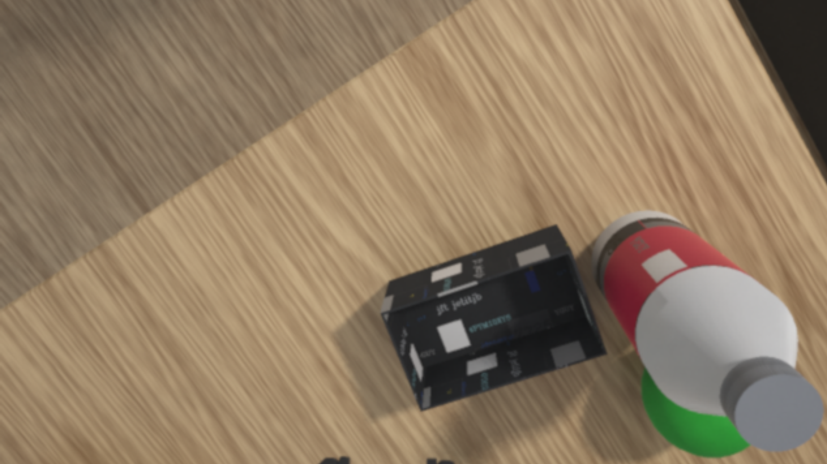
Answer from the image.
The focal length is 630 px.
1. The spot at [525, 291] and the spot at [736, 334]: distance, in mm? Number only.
151
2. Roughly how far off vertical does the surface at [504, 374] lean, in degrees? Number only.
0
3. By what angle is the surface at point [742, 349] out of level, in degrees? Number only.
60
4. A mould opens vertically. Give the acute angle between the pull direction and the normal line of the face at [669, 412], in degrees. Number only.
51
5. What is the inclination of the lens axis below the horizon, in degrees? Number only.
73
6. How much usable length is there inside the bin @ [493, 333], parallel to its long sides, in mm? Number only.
104
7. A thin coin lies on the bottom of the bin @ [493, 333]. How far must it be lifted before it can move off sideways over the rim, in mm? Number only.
46
